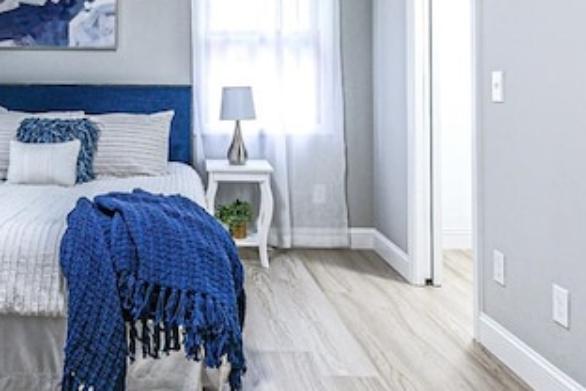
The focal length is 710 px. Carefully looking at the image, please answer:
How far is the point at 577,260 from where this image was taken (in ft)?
8.63

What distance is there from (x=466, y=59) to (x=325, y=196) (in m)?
1.40

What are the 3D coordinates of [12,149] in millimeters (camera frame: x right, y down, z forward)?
(-1529, -245, 3704)

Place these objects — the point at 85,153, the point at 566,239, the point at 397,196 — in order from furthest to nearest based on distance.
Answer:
the point at 397,196, the point at 85,153, the point at 566,239

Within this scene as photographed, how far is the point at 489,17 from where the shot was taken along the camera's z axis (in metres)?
3.18

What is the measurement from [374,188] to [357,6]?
1.27 meters

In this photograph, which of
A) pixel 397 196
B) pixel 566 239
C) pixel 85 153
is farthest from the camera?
pixel 397 196

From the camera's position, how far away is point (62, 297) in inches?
96.7

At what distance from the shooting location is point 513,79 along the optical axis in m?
3.01

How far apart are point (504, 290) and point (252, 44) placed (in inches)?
97.7

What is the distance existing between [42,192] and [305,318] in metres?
1.43

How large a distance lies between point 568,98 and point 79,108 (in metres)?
3.13

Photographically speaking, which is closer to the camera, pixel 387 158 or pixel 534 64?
pixel 534 64

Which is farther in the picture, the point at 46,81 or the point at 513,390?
the point at 46,81

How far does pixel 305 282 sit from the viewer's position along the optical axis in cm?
425

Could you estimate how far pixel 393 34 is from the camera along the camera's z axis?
4544 mm

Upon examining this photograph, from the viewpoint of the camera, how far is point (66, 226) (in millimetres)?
2571

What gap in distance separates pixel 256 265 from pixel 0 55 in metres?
2.29

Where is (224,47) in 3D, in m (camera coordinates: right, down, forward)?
(-0.47, -1.02, 4.86)

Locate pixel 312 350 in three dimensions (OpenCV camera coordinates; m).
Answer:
(0.07, 0.66, 3.18)

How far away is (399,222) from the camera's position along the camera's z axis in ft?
15.2

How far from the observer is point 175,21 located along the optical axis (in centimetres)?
483

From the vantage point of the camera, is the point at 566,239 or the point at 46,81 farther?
the point at 46,81
